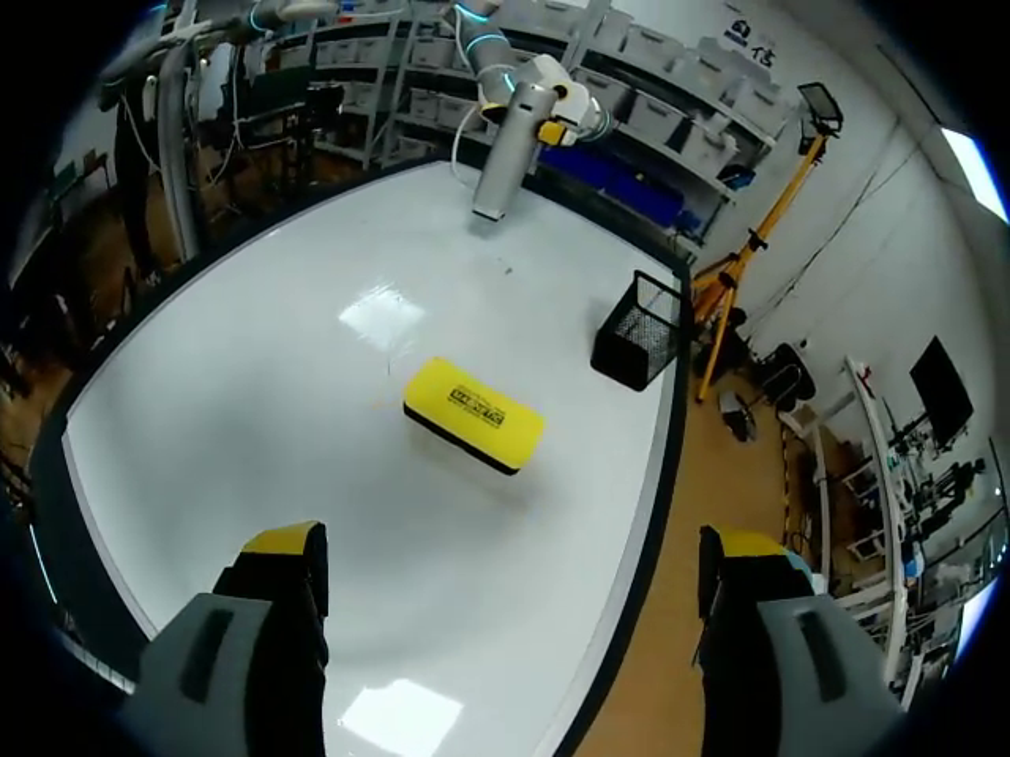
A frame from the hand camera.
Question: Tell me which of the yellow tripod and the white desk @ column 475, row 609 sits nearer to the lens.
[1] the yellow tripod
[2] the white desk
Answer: 2

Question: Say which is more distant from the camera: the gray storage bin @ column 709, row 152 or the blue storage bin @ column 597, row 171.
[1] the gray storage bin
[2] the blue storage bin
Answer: 2

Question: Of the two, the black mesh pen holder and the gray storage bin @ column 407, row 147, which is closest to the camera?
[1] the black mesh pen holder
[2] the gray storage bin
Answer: 1

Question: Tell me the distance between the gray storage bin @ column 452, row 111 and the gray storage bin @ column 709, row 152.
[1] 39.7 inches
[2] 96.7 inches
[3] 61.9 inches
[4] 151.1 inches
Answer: 3

